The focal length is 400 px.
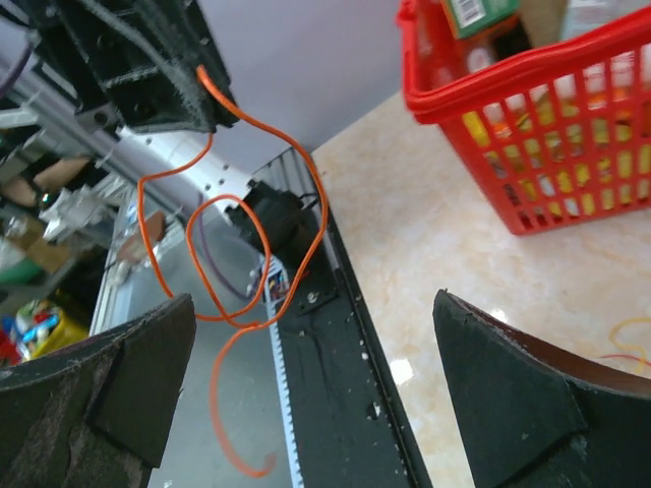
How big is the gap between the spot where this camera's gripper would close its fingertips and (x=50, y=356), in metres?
0.084

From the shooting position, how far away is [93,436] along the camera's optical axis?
0.081 metres

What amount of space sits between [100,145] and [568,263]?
75.8 centimetres

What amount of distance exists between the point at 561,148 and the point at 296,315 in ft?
1.238

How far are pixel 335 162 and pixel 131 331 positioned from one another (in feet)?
2.128

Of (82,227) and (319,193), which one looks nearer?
(319,193)

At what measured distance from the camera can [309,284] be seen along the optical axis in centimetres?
57.6

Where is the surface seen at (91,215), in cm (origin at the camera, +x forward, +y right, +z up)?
(117.0, -69.4, 9.6)

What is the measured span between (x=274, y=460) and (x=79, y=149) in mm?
630

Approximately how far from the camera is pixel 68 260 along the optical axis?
229.7 centimetres

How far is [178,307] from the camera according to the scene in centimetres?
12.9

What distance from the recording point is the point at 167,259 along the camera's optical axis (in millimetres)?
857

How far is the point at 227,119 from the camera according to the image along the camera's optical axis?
0.483 ft

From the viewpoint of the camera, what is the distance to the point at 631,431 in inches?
2.22

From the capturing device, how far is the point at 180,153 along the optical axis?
1.661ft

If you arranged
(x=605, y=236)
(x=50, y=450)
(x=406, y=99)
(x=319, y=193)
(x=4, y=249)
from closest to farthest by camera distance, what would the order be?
1. (x=50, y=450)
2. (x=406, y=99)
3. (x=605, y=236)
4. (x=319, y=193)
5. (x=4, y=249)

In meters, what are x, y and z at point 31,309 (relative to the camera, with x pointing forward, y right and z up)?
(2.380, -1.779, -0.376)

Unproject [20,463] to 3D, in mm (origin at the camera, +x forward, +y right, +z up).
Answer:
(62, -48, -34)

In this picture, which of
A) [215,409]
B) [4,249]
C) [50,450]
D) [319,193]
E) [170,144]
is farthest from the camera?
[4,249]

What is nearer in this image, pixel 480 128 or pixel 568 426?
pixel 568 426

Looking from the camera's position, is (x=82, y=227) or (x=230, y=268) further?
(x=82, y=227)

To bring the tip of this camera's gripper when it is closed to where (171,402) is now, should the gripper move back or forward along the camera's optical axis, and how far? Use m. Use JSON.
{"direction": "back", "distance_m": 0.025}

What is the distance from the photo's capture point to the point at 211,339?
63.7cm

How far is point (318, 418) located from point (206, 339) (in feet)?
0.869

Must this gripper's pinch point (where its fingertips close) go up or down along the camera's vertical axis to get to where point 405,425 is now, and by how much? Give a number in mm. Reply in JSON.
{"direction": "down", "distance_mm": 163}

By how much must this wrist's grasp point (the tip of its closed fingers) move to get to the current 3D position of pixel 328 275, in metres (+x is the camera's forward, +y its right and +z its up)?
(0.418, 0.007, -0.019)

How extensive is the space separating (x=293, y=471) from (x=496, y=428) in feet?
1.327
